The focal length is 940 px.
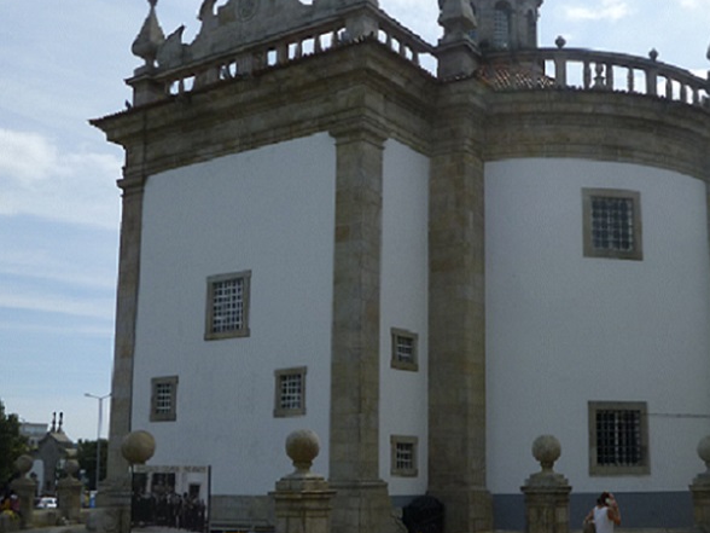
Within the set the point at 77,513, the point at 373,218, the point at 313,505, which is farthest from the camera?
the point at 77,513

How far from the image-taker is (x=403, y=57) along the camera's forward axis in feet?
65.3

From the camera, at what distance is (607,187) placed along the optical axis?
69.4 feet

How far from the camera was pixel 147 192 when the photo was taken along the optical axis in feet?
76.9

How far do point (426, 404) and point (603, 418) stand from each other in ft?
13.1

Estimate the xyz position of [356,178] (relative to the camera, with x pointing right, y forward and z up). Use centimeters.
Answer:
(6, 1900, 176)

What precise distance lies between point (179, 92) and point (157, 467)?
10590 mm

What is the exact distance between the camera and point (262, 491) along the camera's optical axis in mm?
19034

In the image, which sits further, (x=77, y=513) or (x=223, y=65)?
(x=77, y=513)

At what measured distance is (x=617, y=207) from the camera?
21.3 m

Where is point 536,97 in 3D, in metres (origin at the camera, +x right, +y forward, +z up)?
(4.12, 21.16, 3.83)

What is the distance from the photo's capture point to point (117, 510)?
16358 mm

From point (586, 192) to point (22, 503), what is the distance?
67.9ft

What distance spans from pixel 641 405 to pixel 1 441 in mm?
56321

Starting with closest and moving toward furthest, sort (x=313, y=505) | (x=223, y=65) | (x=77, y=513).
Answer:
(x=313, y=505), (x=223, y=65), (x=77, y=513)

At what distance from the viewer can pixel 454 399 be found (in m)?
19.5

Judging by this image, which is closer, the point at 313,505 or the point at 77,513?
the point at 313,505

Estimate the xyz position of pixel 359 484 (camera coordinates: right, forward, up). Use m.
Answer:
(0.08, 17.38, -4.05)

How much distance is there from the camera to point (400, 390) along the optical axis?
62.6ft

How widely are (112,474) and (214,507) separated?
2947 millimetres

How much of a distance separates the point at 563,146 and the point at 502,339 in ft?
15.2

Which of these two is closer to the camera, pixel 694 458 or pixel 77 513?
pixel 694 458

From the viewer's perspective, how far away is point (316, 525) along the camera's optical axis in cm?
1392
